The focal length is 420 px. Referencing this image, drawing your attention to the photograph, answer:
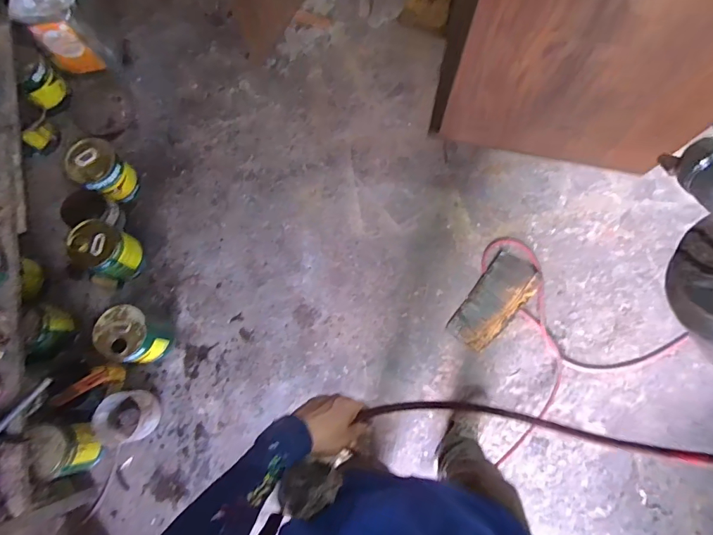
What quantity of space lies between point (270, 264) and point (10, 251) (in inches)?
30.83

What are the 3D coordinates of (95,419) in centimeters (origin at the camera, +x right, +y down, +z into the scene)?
(-83.3, 48.4, 133.0)

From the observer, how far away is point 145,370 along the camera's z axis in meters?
1.510

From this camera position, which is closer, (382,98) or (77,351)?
(77,351)

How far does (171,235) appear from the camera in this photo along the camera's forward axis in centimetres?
162.5

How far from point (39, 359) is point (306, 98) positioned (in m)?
1.358

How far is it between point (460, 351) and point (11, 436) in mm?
1343

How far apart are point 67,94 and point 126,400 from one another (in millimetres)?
1334

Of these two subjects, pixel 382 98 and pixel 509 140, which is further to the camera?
pixel 382 98

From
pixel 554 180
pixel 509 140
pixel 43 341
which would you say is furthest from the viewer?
pixel 554 180

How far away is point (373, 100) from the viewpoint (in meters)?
1.727

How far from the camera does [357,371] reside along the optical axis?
1463 mm

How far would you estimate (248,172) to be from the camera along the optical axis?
1.697m

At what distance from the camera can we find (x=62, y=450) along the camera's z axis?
1.270 metres

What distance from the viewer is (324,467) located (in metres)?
0.595

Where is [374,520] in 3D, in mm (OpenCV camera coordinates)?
(17, 246, 404)

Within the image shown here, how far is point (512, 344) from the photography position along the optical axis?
146.5 centimetres

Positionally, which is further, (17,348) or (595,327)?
(595,327)

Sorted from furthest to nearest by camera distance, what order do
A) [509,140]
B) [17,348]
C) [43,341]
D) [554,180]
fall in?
[554,180]
[43,341]
[17,348]
[509,140]

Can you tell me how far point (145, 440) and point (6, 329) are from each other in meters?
0.552

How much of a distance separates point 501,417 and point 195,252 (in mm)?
1270

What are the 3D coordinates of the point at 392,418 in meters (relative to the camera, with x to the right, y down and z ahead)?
(0.122, 0.512, 1.411)

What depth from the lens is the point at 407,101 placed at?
1.720 m
